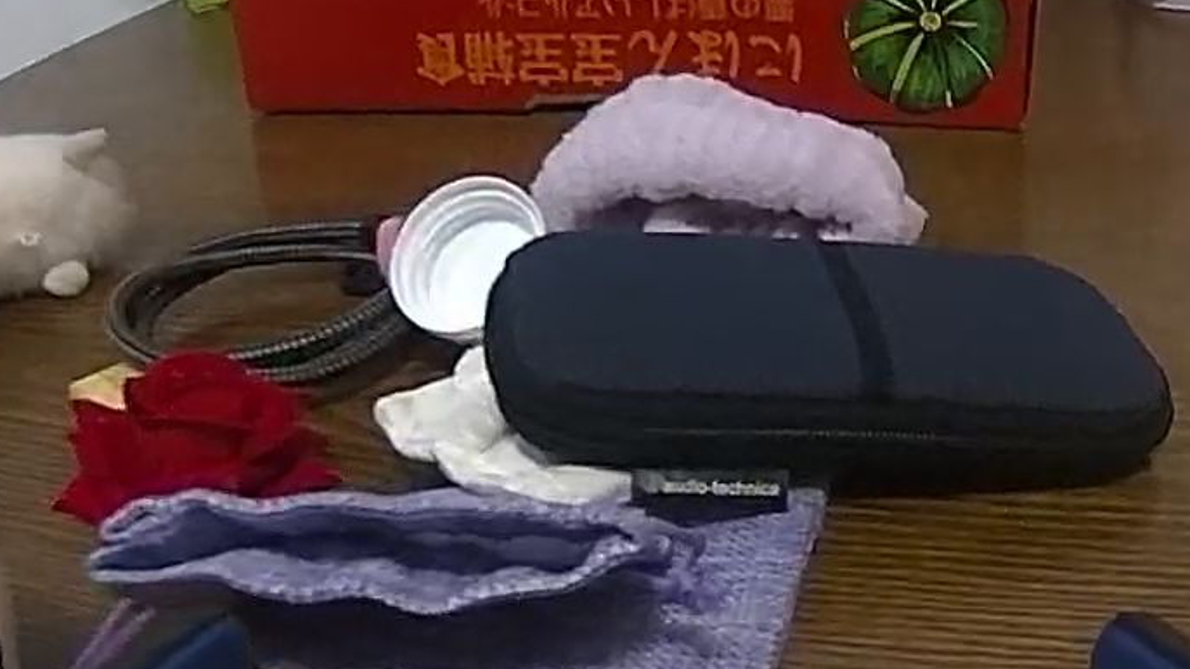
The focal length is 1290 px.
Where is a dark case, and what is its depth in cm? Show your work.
Position in the image: (813, 370)
Opposite edges: (483, 331), (1171, 396)
Apparent span = sqrt((1171 - 483)^2 + (396 - 331)^2) = 691 px
True span ≈ 14.2 cm
Depth = focal length * true span / apparent span = 1290 * 14.2 / 691 = 26.5 cm
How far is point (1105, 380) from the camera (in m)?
0.255
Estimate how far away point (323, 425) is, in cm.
29.9
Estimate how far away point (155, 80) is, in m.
0.613
